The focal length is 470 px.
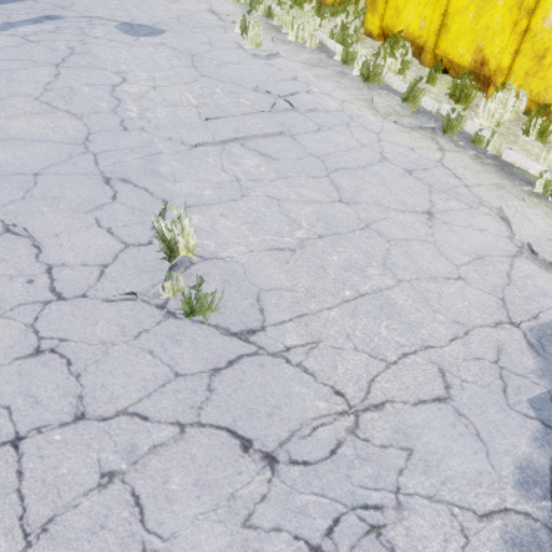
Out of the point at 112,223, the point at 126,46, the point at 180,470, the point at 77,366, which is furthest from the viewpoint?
the point at 126,46

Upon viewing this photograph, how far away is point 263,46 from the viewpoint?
8.85 metres

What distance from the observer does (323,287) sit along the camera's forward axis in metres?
3.75

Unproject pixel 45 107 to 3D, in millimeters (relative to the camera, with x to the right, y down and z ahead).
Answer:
(-2705, -1971, 5733)

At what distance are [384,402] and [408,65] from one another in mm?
7320

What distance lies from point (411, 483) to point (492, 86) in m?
7.54

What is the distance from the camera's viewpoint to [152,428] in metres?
2.63

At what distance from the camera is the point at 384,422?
2.81 metres

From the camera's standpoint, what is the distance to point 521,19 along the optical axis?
7.30 m

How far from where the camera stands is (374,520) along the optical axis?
2.35 m

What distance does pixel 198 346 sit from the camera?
3.13 metres

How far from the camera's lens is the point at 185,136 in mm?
5485

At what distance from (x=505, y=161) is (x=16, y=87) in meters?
6.27

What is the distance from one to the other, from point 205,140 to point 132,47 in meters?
3.59

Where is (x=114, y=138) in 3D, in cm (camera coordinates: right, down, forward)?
(-177, -151, 533)

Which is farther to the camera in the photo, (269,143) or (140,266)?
(269,143)

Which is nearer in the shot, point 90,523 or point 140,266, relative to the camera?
point 90,523

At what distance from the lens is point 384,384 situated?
9.99ft

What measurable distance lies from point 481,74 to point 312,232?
19.3 ft

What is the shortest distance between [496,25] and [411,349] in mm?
6922

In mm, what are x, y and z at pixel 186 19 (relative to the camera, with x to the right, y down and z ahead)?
(-1771, -5101, 9731)

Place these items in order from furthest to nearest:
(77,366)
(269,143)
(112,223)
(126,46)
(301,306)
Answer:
1. (126,46)
2. (269,143)
3. (112,223)
4. (301,306)
5. (77,366)

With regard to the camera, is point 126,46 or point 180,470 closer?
point 180,470
